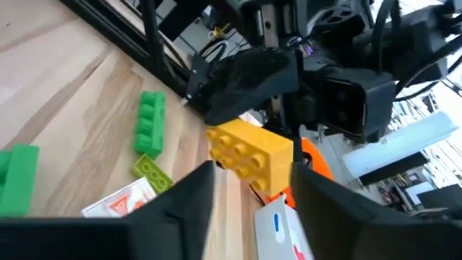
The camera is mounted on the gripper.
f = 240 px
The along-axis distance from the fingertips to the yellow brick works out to 33 mm.
